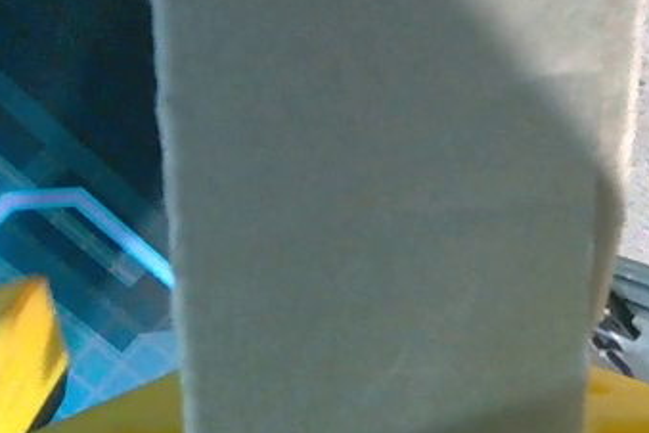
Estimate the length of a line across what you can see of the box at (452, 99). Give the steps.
Physical size ≈ 3.4 cm
Endpoints: (159, 99), (630, 99)
Apparent size = 630 − 159 = 471 px
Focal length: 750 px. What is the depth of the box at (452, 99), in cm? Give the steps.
Depth = focal length × physical size ÷ apparent size = 750 × 3.4 ÷ 471 = 5.4 cm
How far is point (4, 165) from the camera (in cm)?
70.0
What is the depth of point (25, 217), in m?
0.710
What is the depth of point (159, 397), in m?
0.076
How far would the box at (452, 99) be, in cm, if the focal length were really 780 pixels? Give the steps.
Depth = focal length × physical size ÷ apparent size = 780 × 3.4 ÷ 471 = 5.6 cm
